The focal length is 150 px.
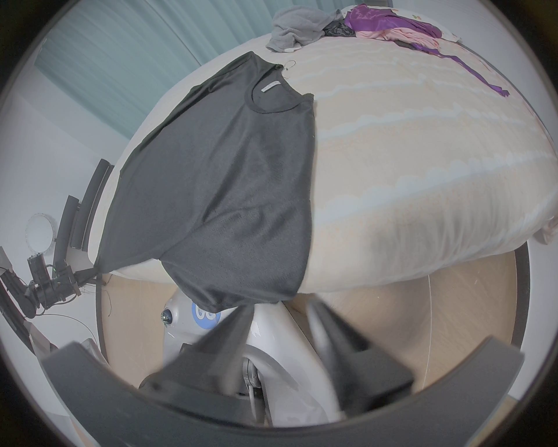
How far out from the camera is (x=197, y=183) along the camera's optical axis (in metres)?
0.157

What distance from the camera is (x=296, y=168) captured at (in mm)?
120

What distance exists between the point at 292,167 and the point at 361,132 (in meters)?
0.075

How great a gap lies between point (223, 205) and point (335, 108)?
0.521 ft

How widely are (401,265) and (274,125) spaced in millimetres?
178

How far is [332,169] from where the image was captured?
115 mm

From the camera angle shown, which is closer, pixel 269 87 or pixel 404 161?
pixel 404 161

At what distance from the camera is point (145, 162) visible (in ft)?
0.921

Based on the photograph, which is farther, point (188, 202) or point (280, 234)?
point (188, 202)

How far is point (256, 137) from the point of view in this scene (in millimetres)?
150

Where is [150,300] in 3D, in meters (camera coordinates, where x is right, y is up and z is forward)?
(-0.856, -0.512, 0.745)

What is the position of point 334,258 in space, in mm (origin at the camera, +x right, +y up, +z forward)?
(40, -25, 102)

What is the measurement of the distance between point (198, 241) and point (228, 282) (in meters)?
0.048

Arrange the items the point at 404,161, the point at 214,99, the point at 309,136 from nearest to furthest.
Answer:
the point at 404,161 < the point at 309,136 < the point at 214,99

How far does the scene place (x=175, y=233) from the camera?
0.145 meters

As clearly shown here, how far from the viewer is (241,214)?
122mm

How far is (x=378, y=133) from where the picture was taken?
0.358ft

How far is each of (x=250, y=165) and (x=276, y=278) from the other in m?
0.103

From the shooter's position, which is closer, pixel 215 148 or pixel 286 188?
pixel 286 188

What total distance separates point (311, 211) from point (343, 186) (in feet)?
0.103

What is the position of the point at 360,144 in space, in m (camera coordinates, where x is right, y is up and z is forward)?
(0.071, 0.069, 0.112)

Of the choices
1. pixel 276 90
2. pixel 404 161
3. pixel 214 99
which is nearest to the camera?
pixel 404 161

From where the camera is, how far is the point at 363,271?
0.330 ft
